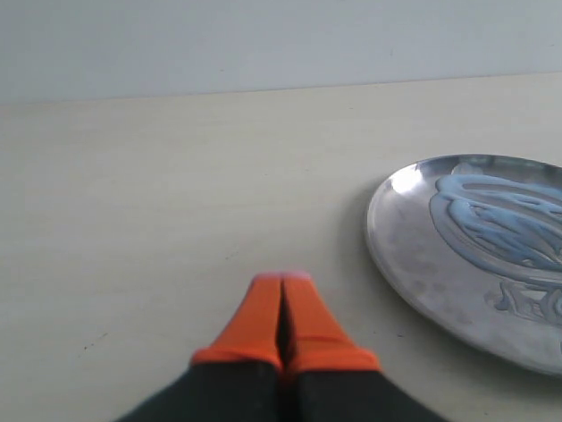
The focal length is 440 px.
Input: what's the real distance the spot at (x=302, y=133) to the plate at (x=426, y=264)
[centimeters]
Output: 24.3 centimeters
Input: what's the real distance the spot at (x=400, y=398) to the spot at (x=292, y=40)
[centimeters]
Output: 58.3 centimeters
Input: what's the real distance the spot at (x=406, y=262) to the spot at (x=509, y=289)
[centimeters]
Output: 7.4 centimeters
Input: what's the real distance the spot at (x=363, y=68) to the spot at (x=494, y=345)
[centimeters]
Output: 44.9 centimeters
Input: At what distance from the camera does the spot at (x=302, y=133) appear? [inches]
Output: 20.9 inches
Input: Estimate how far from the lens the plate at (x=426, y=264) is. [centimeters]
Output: 34.9 centimeters
